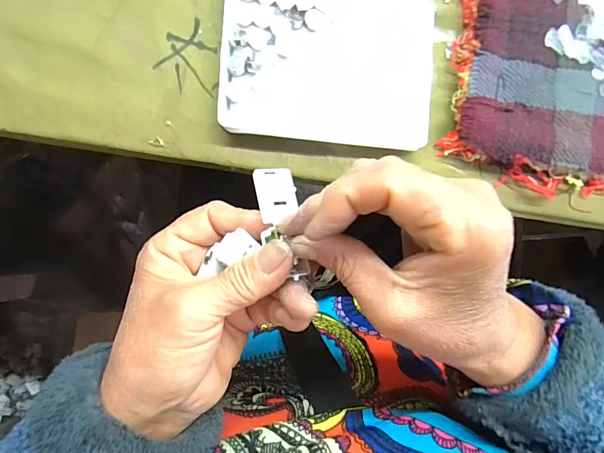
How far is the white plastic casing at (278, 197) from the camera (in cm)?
20.0
